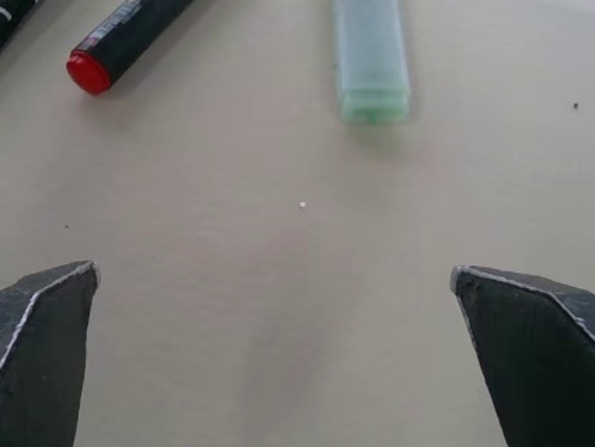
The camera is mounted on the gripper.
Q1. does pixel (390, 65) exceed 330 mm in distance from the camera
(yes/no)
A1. No

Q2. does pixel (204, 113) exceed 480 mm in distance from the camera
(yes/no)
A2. No

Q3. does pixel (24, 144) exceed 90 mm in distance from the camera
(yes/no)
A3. Yes

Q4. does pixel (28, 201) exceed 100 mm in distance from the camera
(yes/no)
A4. Yes

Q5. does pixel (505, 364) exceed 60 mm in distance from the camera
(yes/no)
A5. Yes

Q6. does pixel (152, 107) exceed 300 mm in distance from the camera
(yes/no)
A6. No

